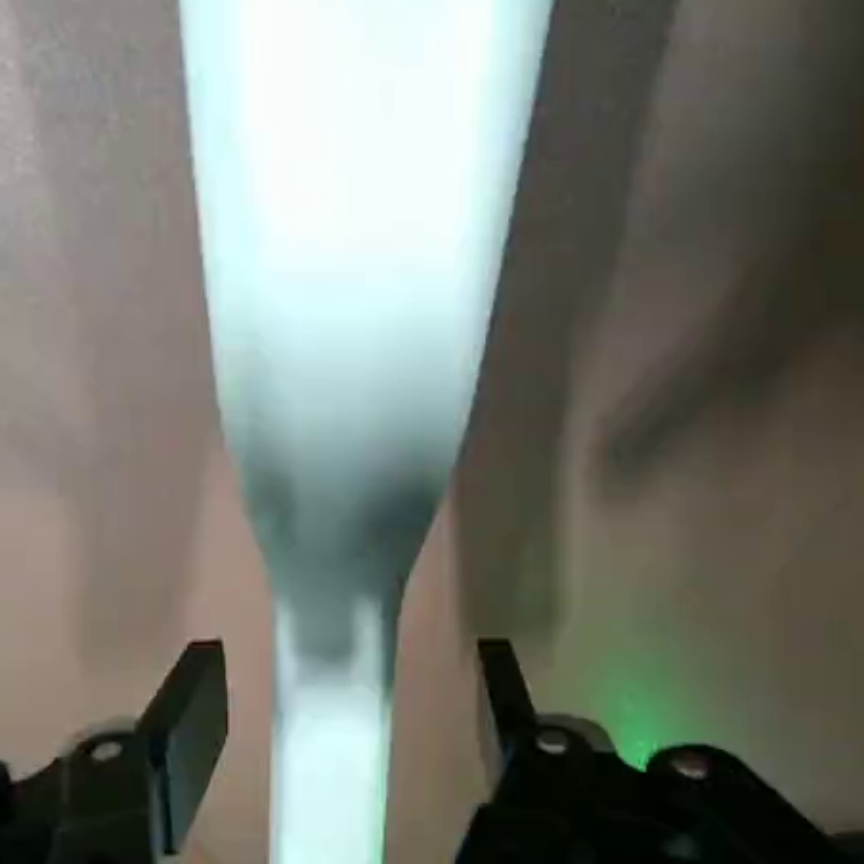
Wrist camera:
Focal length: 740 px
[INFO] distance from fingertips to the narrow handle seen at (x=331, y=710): 0.019 metres
